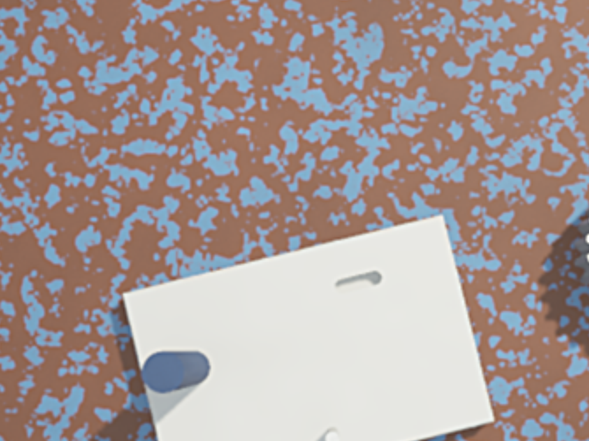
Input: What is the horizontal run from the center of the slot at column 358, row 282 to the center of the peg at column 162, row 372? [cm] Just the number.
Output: 6
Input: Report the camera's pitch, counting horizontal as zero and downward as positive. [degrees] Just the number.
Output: 83
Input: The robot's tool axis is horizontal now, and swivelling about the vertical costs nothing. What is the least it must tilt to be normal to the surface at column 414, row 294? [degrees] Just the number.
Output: 90
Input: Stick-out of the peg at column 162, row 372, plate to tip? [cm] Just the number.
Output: 6
